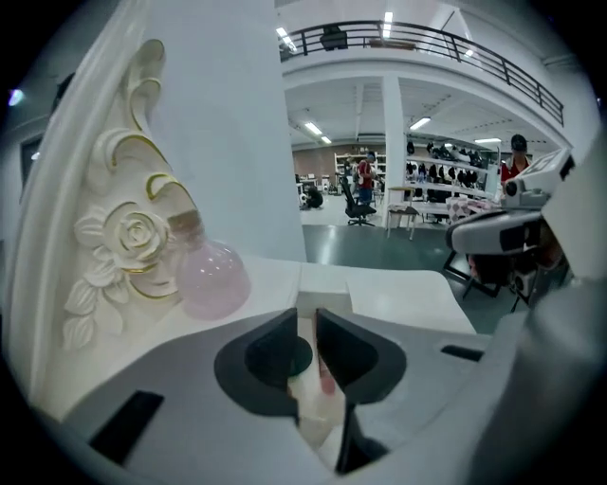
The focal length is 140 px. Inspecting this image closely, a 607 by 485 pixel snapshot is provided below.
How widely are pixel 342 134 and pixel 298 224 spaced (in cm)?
450.1

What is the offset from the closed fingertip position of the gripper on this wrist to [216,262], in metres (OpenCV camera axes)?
(-0.095, -0.030, 0.016)

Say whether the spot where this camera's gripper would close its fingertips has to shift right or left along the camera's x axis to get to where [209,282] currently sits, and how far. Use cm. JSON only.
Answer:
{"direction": "left", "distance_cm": 10.1}

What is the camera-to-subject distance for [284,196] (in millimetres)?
488

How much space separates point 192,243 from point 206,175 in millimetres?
157

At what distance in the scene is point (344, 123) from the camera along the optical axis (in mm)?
3297

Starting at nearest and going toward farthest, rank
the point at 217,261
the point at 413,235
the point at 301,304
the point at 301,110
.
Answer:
the point at 217,261 < the point at 301,304 < the point at 413,235 < the point at 301,110

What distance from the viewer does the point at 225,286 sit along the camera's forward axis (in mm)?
130

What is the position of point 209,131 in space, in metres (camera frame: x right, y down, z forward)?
(-0.169, -0.190, 0.187)

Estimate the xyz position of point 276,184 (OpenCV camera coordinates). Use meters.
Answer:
(-0.092, -0.176, 0.435)

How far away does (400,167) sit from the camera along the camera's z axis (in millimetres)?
1736

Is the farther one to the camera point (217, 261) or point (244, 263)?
point (244, 263)

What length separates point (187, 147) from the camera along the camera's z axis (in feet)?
0.517

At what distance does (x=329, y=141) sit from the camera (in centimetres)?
372.4

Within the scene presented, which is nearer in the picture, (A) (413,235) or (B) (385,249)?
(B) (385,249)

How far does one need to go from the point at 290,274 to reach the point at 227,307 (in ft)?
0.285

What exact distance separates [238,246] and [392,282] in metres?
0.330

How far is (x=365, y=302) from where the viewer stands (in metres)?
0.229

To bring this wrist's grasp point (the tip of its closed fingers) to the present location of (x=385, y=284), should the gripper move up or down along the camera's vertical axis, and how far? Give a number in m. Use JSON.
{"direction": "down", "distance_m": 0.038}

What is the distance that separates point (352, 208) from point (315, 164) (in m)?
2.249

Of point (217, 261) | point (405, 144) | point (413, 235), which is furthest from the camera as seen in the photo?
point (413, 235)

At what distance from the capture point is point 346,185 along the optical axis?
104.86 inches

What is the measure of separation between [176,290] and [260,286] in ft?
0.343

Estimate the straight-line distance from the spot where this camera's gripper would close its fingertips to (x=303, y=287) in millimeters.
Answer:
91

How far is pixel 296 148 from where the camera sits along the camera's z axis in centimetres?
397.6

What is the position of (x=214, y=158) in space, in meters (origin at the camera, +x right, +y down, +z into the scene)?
(-0.163, -0.146, 0.212)

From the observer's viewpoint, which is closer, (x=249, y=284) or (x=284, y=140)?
(x=249, y=284)
